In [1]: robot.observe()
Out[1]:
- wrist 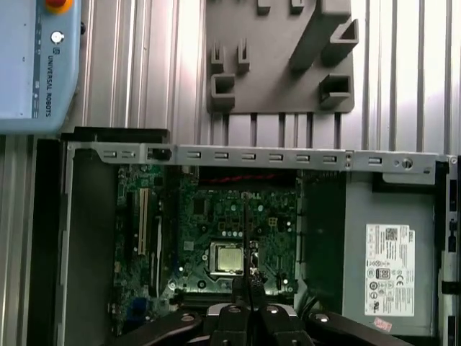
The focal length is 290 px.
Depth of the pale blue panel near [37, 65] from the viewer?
approximately 0.368 metres

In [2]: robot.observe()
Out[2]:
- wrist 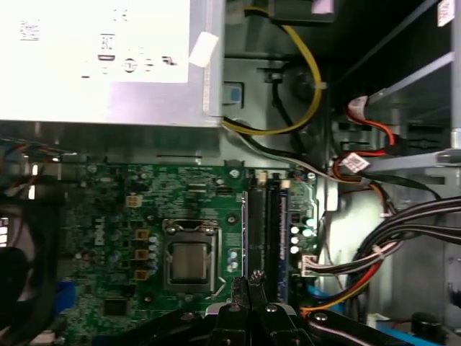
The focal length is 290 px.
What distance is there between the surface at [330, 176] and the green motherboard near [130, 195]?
approximately 0.185 metres

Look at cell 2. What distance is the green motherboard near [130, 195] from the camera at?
approximately 0.264 metres

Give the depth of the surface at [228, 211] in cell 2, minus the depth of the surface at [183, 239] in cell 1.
-0.118 metres

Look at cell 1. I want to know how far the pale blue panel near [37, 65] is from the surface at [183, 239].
approximately 0.297 metres

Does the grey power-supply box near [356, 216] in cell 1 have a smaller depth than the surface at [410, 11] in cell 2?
no

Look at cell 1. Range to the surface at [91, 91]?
approximately 0.404 metres

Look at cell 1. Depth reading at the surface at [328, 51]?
approximately 0.375 metres

